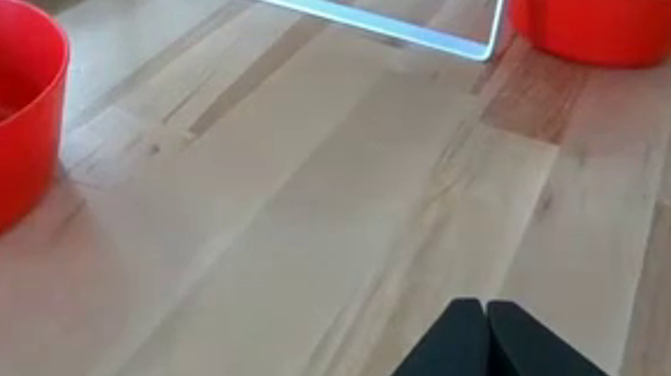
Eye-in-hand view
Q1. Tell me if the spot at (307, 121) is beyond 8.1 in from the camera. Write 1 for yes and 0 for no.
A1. 1

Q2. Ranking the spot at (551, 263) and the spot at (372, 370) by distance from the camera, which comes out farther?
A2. spot at (551, 263)

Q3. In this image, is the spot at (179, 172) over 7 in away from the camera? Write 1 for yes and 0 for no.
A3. 1

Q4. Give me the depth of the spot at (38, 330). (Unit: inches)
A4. 8.8

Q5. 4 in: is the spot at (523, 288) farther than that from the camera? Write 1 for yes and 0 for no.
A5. 1

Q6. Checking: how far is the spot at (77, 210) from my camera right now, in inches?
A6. 10.4

